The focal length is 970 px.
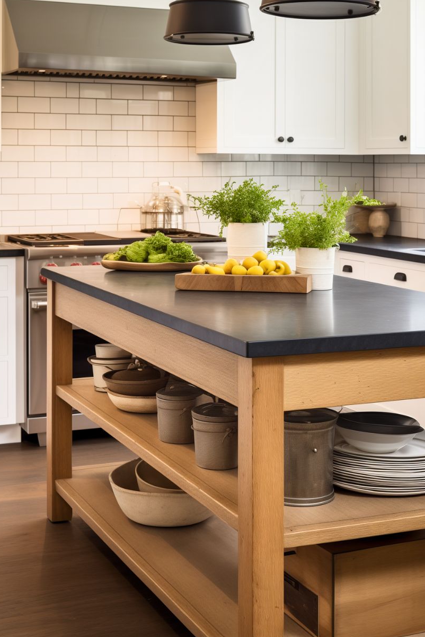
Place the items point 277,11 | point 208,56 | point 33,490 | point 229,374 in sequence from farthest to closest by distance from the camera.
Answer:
point 208,56
point 33,490
point 277,11
point 229,374

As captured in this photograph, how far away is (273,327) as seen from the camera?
2.32m

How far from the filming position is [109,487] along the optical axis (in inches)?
151

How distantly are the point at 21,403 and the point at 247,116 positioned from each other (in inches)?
82.2

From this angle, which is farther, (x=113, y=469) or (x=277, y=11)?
(x=113, y=469)

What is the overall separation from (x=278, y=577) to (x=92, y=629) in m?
0.97

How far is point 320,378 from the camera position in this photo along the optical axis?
7.23ft

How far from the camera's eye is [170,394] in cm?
298

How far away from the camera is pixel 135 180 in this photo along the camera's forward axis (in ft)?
19.0

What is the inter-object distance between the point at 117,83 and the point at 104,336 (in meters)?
2.79

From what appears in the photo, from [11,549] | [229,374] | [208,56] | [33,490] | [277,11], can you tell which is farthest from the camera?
[208,56]

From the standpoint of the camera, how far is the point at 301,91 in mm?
5741

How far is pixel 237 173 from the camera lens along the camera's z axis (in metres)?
6.03

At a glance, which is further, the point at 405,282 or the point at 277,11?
the point at 405,282

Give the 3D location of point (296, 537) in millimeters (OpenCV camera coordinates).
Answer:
(193, 503, 2213)

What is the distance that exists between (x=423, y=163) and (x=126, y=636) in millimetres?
3813

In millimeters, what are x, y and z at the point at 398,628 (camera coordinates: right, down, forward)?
(480, 800, 2478)

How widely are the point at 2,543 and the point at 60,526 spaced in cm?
27

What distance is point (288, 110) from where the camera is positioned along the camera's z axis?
5710 millimetres

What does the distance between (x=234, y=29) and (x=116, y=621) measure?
1.96 m

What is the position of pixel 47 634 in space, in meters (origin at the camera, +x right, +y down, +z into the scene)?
(-0.49, 0.94, 2.91)

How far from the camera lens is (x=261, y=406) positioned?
7.00 feet

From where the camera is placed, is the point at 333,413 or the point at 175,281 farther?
the point at 175,281
